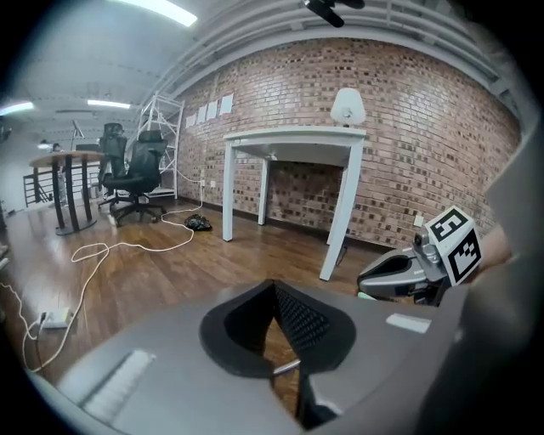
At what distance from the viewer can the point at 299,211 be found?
122.6 centimetres

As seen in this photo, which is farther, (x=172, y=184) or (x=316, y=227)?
(x=172, y=184)

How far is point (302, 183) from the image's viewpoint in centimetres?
115.9

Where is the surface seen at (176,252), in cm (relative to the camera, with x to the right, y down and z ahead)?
(-59.8, 22.7, 68.7)

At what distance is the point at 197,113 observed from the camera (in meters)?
1.59

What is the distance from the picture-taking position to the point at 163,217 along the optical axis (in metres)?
1.22

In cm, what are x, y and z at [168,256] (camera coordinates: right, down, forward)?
(-62.0, 23.8, 63.9)

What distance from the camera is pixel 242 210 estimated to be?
5.010 feet

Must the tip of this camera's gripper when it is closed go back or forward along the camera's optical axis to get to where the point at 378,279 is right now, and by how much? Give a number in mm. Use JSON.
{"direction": "forward", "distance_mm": 40}

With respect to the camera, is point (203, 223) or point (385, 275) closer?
point (385, 275)

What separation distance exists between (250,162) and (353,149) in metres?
1.12

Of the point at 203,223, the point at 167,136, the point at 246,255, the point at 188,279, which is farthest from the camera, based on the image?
the point at 167,136

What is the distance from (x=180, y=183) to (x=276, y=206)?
196.6 cm

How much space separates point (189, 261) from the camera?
641 mm

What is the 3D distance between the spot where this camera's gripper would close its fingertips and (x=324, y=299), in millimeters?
47

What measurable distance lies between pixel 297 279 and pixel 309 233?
2.150 ft

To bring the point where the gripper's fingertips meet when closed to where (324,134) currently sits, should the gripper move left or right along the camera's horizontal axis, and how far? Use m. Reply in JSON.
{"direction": "right", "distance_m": 0.233}

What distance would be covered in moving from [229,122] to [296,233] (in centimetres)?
158.0

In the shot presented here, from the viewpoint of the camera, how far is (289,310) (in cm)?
8.1

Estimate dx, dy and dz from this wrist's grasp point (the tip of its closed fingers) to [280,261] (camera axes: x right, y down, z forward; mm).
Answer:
(49, 224, 664)

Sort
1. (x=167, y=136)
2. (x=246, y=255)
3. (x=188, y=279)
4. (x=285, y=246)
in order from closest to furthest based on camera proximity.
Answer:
(x=188, y=279) < (x=246, y=255) < (x=285, y=246) < (x=167, y=136)

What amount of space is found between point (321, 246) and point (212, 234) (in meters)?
0.93

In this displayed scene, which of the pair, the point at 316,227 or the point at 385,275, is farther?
the point at 316,227

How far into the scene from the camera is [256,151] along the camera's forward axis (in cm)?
88.4

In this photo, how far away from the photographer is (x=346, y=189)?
510 mm

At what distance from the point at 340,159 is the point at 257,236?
2.815ft

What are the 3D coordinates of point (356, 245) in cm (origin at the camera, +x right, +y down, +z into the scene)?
(78.2, 26.6, 103.1)
